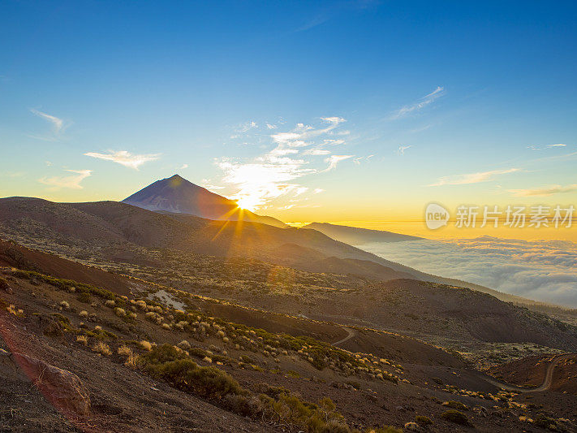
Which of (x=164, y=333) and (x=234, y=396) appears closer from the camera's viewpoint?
(x=234, y=396)

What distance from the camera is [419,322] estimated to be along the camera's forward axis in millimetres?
58599

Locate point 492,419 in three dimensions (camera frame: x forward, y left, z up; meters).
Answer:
(19.20, -12.86, -12.88)

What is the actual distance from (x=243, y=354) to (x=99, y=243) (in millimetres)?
76467

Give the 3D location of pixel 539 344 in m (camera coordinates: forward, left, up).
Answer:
(55.67, -45.69, -23.54)

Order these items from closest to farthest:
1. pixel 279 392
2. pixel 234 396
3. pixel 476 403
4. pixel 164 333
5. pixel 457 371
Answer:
pixel 234 396 → pixel 279 392 → pixel 164 333 → pixel 476 403 → pixel 457 371

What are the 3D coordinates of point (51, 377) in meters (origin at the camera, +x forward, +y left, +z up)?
(5.78, 4.70, -3.20)

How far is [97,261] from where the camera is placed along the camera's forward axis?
56.3 metres

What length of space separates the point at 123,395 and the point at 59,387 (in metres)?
2.24

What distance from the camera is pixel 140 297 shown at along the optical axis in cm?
2670

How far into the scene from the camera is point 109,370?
8983 millimetres

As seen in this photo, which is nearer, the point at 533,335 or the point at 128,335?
the point at 128,335

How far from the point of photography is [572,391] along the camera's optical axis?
2933cm

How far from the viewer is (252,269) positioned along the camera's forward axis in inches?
3063

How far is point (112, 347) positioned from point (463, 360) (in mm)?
45132

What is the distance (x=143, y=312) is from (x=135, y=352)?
8.62m

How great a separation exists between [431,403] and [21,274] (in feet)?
89.5

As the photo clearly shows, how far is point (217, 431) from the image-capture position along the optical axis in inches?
278

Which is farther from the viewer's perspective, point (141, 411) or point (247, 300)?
point (247, 300)

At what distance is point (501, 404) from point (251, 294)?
38.9 metres

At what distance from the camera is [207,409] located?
850 cm

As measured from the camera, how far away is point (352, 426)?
12029 mm

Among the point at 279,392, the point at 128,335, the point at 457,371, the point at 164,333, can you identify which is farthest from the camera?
the point at 457,371
